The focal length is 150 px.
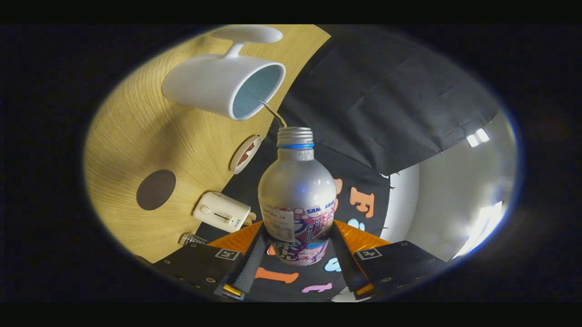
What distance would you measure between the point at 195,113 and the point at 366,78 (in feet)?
2.650

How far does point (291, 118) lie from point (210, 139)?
759 millimetres

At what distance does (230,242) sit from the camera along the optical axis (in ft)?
0.311

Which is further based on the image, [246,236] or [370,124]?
[370,124]

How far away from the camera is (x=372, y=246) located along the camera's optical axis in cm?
8.4

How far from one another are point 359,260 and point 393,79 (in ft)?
2.932

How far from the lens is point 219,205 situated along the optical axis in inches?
17.15

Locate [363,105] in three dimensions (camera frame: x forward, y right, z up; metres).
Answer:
(0.716, 0.392, 0.424)

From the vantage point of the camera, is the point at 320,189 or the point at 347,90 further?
the point at 347,90

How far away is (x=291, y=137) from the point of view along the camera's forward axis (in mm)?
103

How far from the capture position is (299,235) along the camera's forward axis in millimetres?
108

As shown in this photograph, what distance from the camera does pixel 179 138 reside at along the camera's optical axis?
0.475 ft

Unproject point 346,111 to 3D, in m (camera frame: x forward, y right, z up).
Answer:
(0.788, 0.303, 0.396)

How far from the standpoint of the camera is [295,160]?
106mm

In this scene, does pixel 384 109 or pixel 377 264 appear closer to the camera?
pixel 377 264

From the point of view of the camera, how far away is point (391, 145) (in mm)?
873

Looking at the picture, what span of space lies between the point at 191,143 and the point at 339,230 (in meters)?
0.234

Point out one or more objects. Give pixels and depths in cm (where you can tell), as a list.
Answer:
- dark brown round coaster (156,190)
- silver bottle (298,190): 9.8 cm
- wooden table (132,131)
- white cup (213,86)
- thin curved stream (278,115)
